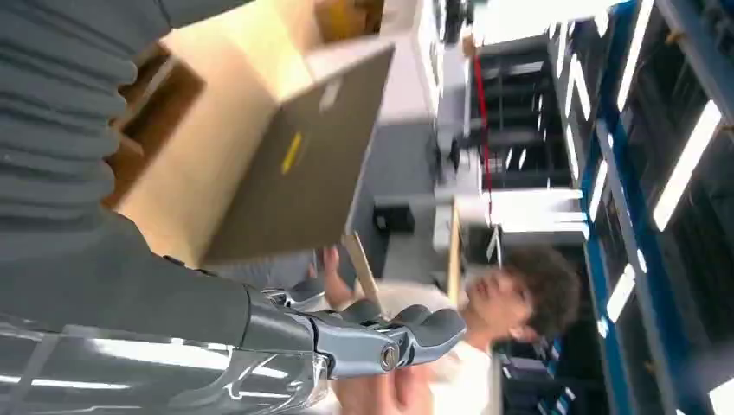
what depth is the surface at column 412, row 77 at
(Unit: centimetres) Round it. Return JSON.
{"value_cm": 79}
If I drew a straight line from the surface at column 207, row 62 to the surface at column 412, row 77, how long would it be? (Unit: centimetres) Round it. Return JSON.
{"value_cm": 42}
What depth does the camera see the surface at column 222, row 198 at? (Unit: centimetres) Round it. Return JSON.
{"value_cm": 55}
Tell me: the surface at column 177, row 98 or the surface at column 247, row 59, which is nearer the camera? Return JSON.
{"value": "surface at column 177, row 98"}
